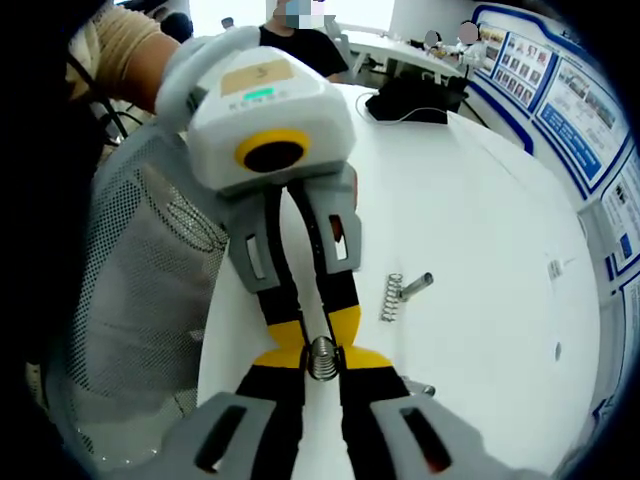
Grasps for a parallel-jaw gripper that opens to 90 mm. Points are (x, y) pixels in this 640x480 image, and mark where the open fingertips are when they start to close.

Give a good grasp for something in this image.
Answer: [[407, 274], [412, 302]]

